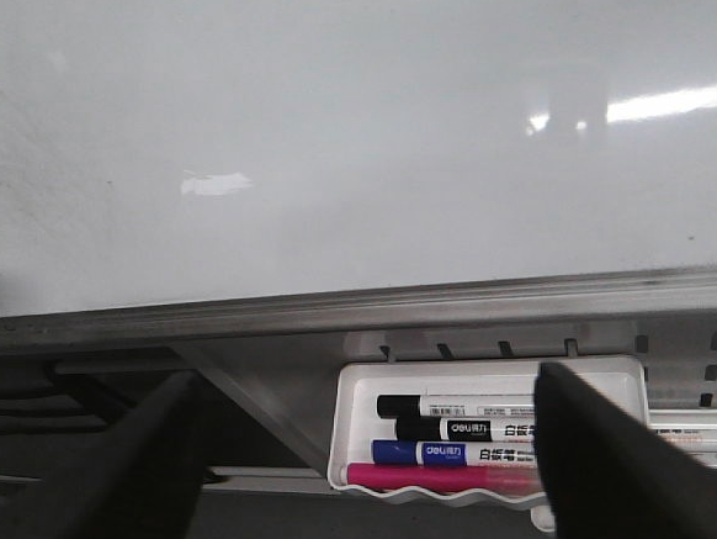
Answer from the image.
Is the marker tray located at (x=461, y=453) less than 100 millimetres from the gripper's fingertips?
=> no
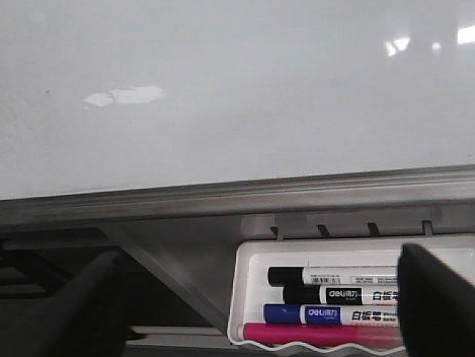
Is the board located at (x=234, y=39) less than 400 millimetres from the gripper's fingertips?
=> yes
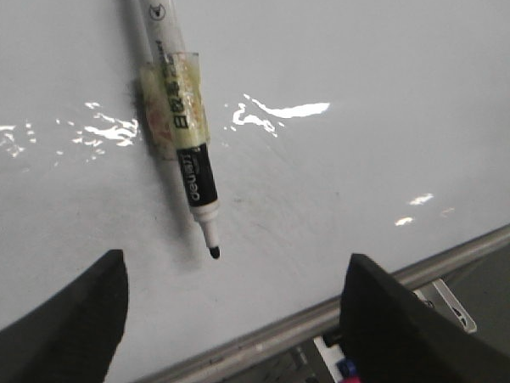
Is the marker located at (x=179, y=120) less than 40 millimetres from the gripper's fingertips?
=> no
